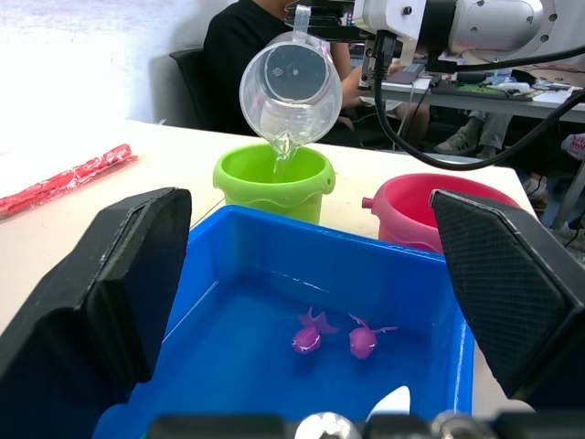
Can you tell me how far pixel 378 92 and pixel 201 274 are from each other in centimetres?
19.3

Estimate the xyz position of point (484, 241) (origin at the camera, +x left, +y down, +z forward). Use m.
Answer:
(-0.040, 0.005, 0.074)

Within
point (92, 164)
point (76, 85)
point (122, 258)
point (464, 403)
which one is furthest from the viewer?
point (76, 85)

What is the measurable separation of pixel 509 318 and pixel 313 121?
293 millimetres

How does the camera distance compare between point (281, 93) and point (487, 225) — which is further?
point (281, 93)

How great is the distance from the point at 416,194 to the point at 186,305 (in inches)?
8.40

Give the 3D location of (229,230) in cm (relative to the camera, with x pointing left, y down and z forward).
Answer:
(4.9, 1.2, 28.9)

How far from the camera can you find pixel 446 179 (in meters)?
0.300

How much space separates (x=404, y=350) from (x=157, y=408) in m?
0.163

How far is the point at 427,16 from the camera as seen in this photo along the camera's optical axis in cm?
25.2

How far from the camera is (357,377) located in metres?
0.230

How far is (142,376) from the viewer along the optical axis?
69mm

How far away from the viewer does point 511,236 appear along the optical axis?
67mm

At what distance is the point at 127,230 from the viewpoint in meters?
0.066

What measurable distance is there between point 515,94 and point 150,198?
1147 millimetres

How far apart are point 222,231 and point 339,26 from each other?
7.16 inches

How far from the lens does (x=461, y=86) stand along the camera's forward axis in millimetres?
1032

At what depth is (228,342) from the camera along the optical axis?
0.256 m

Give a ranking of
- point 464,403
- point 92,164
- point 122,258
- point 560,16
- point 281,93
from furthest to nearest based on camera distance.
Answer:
point 92,164 > point 281,93 > point 560,16 > point 464,403 > point 122,258

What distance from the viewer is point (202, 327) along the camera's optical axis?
0.268 m

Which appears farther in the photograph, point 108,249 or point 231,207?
point 231,207

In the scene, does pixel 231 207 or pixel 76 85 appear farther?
pixel 76 85

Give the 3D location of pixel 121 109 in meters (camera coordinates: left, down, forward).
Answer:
(0.399, -0.251, 0.839)
